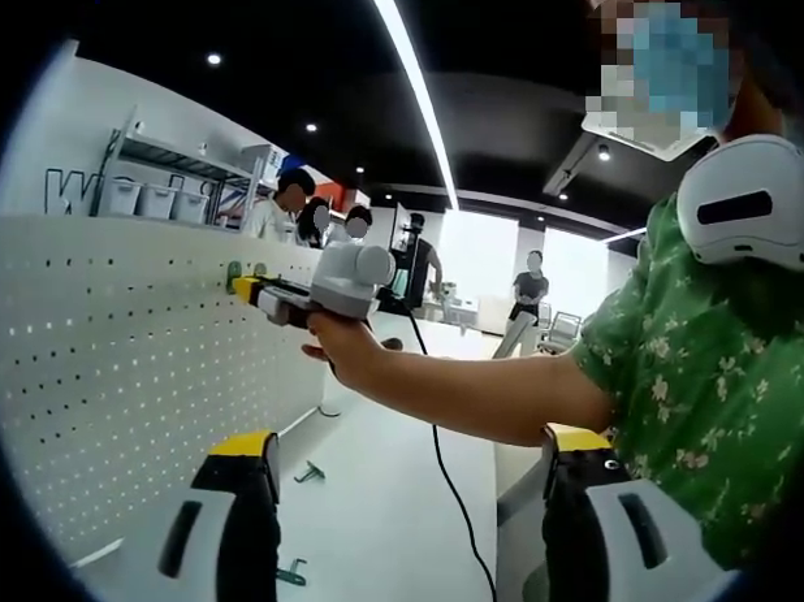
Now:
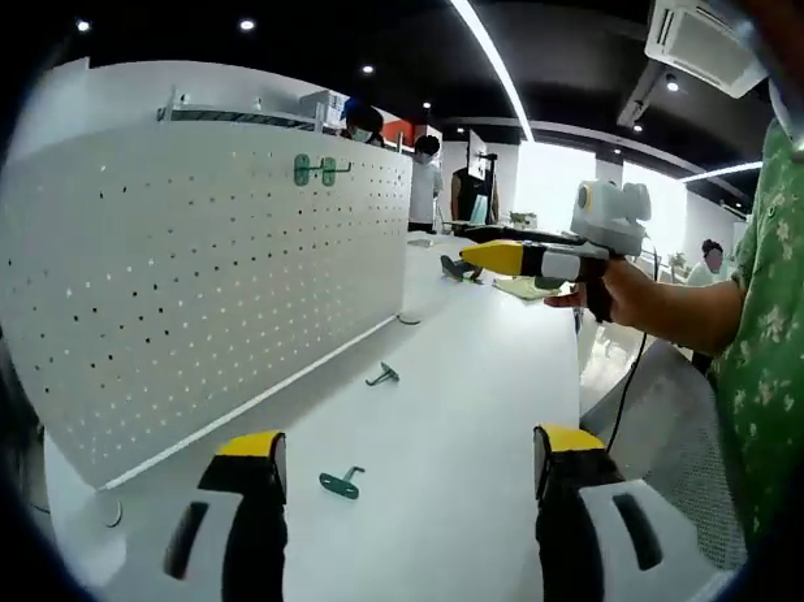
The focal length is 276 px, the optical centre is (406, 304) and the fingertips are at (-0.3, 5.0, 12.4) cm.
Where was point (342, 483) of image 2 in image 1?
[289, 573]
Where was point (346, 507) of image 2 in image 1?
[298, 593]
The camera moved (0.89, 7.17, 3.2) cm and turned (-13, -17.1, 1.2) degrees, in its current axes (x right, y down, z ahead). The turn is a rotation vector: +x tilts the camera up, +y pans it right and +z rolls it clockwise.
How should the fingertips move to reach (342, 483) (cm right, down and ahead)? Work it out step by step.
Match in image 1: (289, 573)
Lens distortion: too large to triangulate
Depth by eye ≈ 22.8 cm
Right of the camera ≈ -6.3 cm
Down from the camera ≈ 17.8 cm
From the fingertips = (right, down, depth) − fingertips = (-6.3, 17.8, 22.8) − (-0.3, 5.0, 12.4) = (-6.0, 12.8, 10.4) cm
Is that point where the fingertips would close? no
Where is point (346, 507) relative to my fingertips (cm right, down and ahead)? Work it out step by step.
Match in image 1: (298, 593)
Lens distortion: too large to triangulate
Depth by eye ≈ 21.7 cm
Right of the camera ≈ -6.0 cm
Down from the camera ≈ 20.5 cm
From the fingertips = (right, down, depth) − fingertips = (-6.0, 20.5, 21.7) − (-0.3, 5.0, 12.4) = (-5.7, 15.5, 9.3) cm
Is that point where the fingertips would close? no
